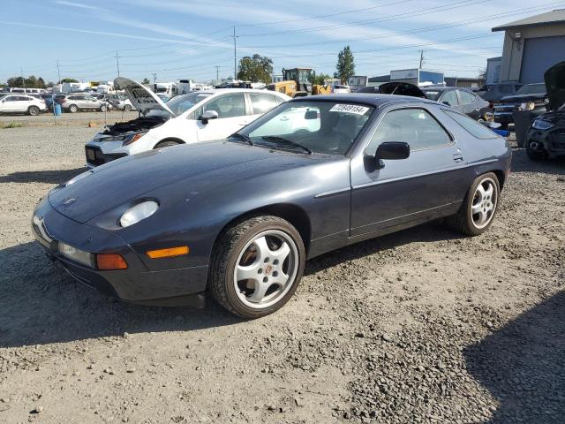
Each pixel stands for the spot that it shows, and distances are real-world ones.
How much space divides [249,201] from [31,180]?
19.8 ft

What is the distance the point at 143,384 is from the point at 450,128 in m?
3.47

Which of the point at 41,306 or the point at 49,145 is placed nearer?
the point at 41,306

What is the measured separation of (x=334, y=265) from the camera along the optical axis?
3.92 metres

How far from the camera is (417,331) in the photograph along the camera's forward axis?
9.48 feet

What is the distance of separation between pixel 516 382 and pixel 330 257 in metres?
1.93

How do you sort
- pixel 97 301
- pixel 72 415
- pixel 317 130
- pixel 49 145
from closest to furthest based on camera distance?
pixel 72 415 < pixel 97 301 < pixel 317 130 < pixel 49 145

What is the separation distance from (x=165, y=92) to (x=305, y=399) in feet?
185

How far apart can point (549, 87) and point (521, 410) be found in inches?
423

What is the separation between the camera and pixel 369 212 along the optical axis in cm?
354

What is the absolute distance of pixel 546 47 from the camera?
2497cm

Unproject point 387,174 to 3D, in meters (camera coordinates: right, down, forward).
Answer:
(0.83, -0.30, 3.60)

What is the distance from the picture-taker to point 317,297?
3.35m

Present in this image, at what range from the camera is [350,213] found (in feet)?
11.2

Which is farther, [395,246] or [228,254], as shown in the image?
[395,246]

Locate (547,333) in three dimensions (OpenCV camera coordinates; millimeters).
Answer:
(1678, 768, 2883)

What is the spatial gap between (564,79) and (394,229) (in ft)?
30.5

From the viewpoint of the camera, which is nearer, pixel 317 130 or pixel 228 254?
pixel 228 254

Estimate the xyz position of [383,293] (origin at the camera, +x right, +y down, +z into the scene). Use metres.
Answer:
(0.76, 0.61, 3.42)

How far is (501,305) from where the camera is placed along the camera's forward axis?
3.24 meters

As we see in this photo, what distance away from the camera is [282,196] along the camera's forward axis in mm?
2994

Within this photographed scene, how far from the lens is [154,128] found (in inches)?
272

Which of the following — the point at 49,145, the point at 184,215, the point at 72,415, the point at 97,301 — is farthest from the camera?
the point at 49,145
